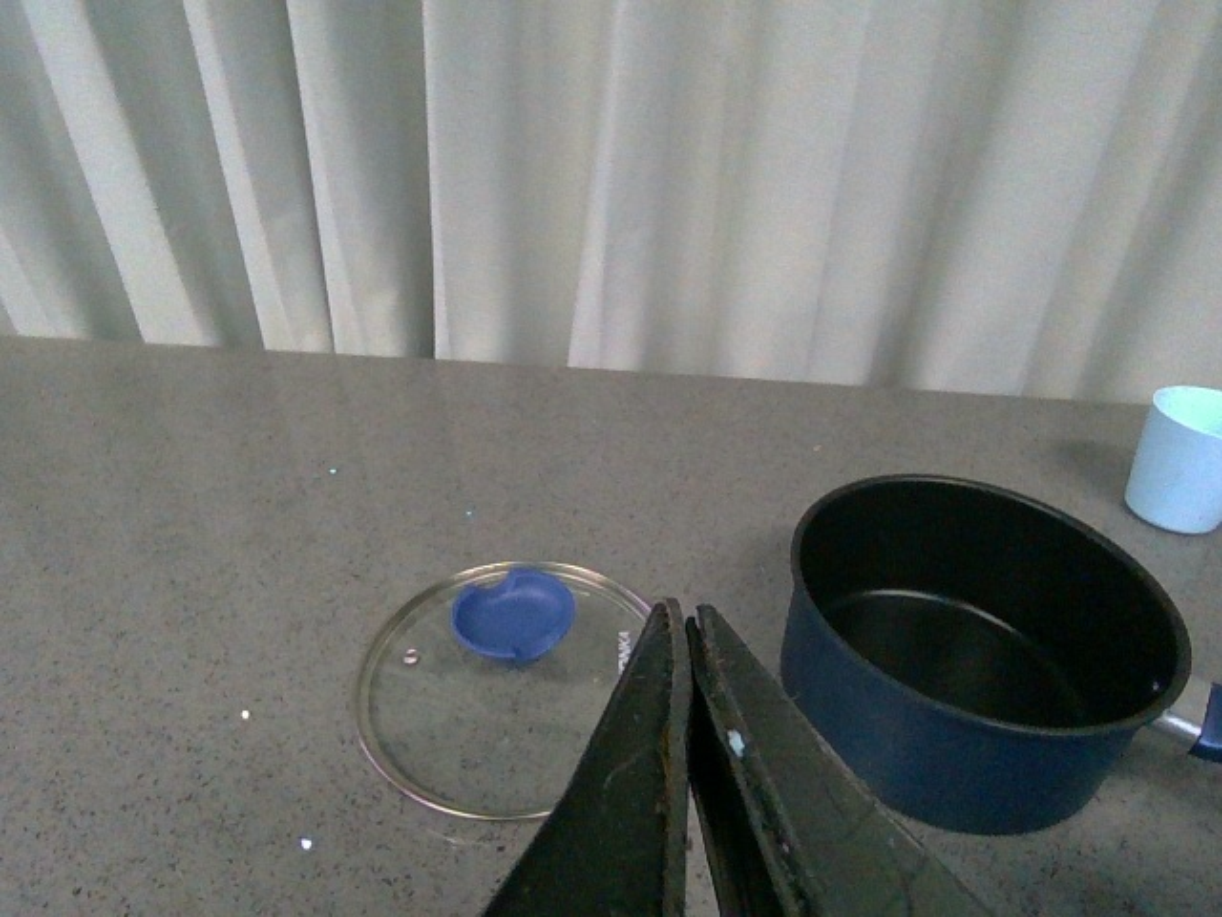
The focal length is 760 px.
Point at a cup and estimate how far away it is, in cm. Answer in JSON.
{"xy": [1173, 491], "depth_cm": 50.5}
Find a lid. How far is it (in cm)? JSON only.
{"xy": [482, 736], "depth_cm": 36.7}
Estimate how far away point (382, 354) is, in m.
0.730
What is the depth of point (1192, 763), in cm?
36.5
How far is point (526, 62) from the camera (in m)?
0.586
